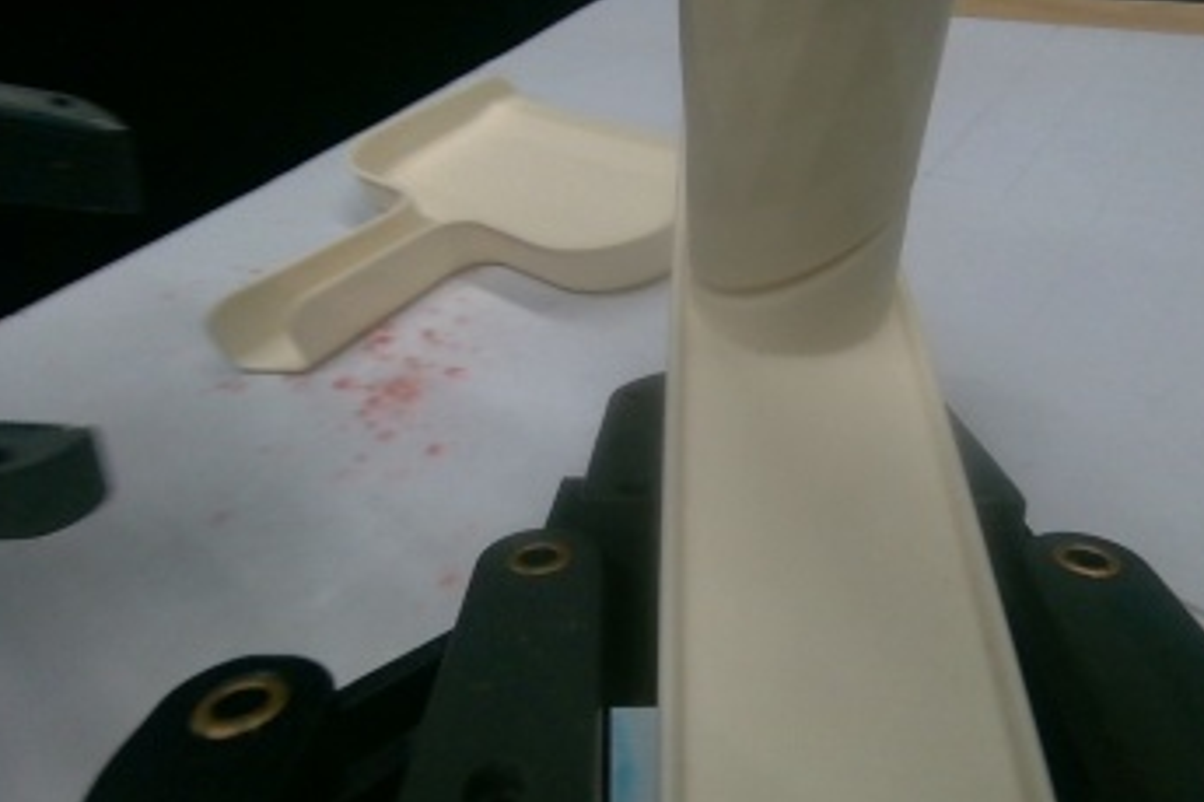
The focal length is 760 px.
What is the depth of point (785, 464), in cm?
8.2
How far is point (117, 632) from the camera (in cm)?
18.0
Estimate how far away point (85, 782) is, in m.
0.154
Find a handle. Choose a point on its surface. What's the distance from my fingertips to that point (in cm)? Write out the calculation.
Where the fingertips would meet: at (769, 460), depth ≈ 11.2 cm
Handle: at (299, 313), depth ≈ 23.3 cm
Ahead = object depth − fingertip depth = 23.3 − 11.2 = 12.1 cm
Right of the fingertips ≈ -13.5 cm
Down from the fingertips ≈ -3.8 cm
Total distance = √(ahead² + right² + down²) = √(12.1² + (-13.5)² + (-3.8)²) = 18.5 cm
